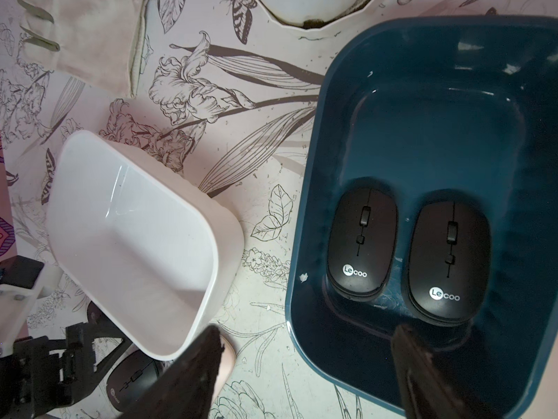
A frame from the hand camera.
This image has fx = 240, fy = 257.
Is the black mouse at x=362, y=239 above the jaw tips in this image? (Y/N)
Y

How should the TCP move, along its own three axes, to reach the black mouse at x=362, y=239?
47 millimeters to the right, 27 millimeters down, 108 millimeters forward

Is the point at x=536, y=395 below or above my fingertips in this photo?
below

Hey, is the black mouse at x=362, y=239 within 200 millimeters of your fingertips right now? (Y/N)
Y

